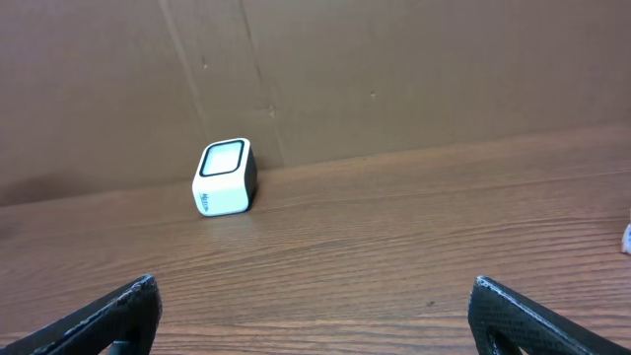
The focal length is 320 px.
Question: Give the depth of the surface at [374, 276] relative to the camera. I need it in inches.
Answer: 13.5 in.

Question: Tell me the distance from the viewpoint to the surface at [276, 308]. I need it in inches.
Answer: 13.0 in.

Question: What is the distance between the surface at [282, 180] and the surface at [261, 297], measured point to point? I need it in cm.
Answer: 28.5 cm.

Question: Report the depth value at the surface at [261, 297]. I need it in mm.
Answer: 348 mm.

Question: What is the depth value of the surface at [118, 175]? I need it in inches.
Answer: 29.0 in.

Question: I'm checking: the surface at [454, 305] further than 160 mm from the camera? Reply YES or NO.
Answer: YES.

